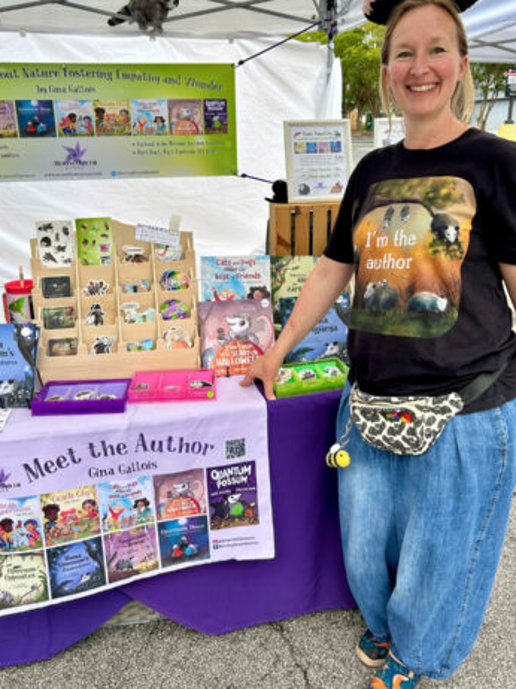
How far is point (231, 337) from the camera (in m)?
1.639
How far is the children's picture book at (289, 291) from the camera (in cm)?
175.4
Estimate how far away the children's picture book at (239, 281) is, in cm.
166.8
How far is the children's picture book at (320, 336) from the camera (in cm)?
172.1
